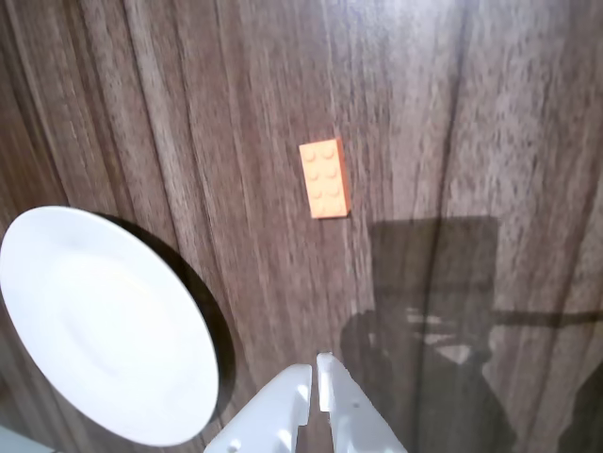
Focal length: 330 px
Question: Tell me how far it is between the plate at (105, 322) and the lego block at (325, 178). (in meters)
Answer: I get 0.210 m.

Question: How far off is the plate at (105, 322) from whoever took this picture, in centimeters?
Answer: Depth: 25.8 cm.

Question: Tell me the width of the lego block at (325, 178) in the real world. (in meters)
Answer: Probably around 0.019 m.

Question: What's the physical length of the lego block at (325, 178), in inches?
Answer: Best guess, 1.4 in.

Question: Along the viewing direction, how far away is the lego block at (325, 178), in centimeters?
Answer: Estimated at 15.1 cm.

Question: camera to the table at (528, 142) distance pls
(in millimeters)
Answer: It's 127 mm away.

